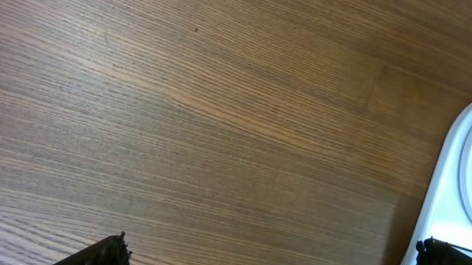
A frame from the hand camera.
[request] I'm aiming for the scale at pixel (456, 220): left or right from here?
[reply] right
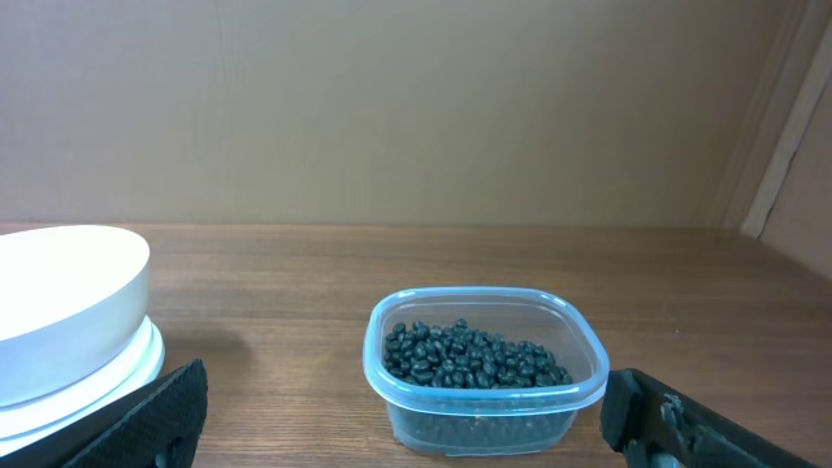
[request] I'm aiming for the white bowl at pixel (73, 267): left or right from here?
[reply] left
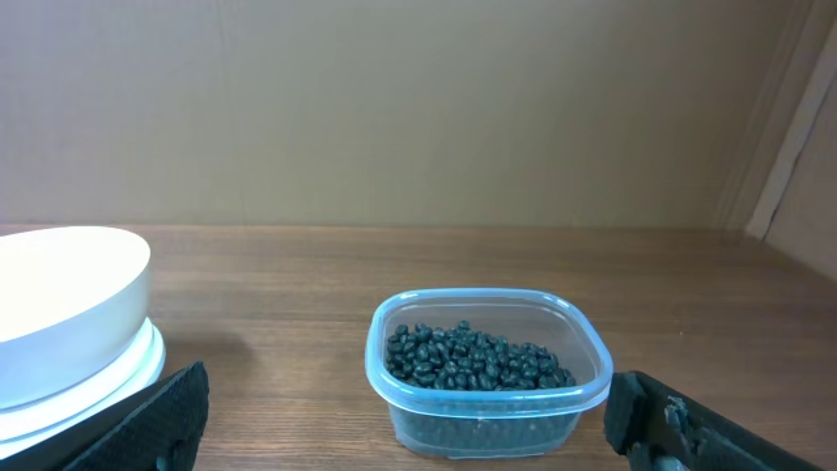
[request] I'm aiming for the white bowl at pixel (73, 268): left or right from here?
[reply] left
